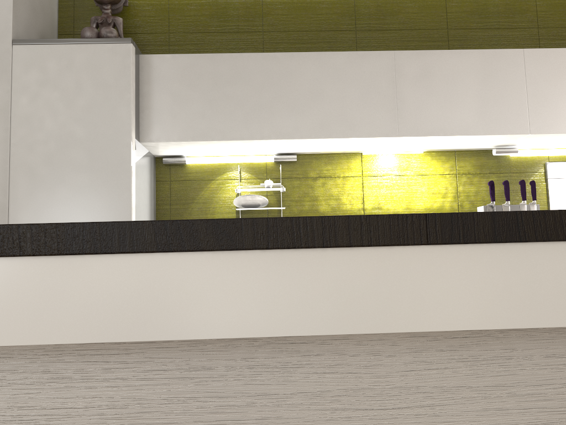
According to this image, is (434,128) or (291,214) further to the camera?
(291,214)

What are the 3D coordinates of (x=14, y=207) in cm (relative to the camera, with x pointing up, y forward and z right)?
(2, 214, -117)

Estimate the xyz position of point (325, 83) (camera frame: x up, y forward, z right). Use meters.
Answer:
(0.62, 2.37, 0.20)

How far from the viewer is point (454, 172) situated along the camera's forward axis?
8.83 ft

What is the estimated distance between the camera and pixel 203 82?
236 centimetres

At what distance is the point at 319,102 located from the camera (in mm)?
2363

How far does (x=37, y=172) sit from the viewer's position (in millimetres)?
2160

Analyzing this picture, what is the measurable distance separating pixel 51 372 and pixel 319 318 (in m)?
0.57

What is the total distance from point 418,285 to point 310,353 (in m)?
0.30

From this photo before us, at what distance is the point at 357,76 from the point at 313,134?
36 cm

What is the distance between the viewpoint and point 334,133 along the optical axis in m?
2.35

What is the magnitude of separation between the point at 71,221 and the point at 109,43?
2.69 feet

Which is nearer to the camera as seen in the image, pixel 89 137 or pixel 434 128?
pixel 89 137

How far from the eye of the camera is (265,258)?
81 cm

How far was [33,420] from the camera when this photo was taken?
97cm

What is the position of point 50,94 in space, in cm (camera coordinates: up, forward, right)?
(53, 219, -104)

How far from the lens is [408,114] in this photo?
2.37m

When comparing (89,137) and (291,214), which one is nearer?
(89,137)

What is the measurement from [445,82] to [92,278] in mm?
2077

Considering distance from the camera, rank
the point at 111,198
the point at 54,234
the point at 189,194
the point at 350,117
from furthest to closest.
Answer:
1. the point at 189,194
2. the point at 350,117
3. the point at 111,198
4. the point at 54,234

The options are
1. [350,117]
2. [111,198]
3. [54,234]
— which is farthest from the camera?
[350,117]

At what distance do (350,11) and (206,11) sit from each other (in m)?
0.81

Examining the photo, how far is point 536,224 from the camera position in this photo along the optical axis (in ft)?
2.70
